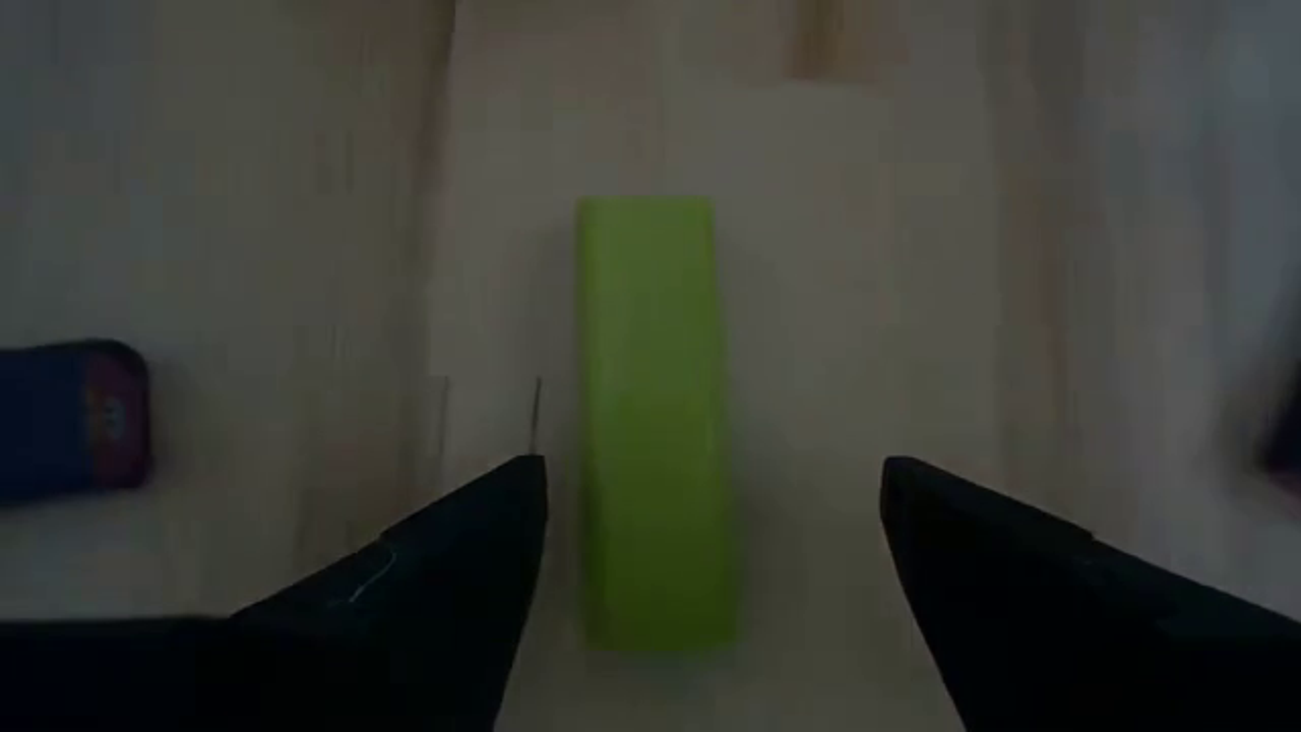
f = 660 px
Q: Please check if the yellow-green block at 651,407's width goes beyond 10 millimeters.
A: Yes
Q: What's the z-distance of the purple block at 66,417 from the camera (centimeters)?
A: It's roughly 9.9 centimeters from the lens.
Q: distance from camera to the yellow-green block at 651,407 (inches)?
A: Maybe 4.2 inches.
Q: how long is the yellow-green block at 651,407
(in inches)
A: Roughly 2.9 inches at its longest.
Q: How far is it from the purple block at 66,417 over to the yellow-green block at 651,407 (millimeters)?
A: Around 89 millimeters.
